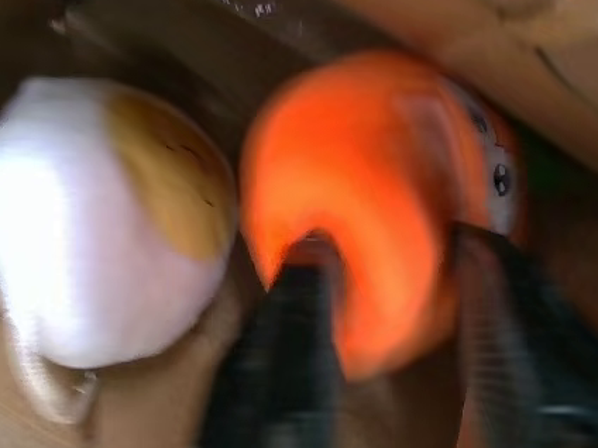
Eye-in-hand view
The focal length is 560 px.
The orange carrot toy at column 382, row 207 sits 9.7cm from the camera.
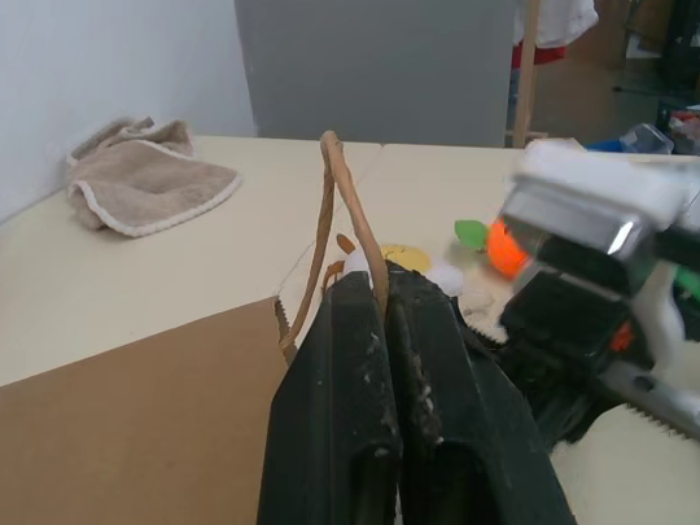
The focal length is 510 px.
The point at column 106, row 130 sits 66.6cm from the camera.
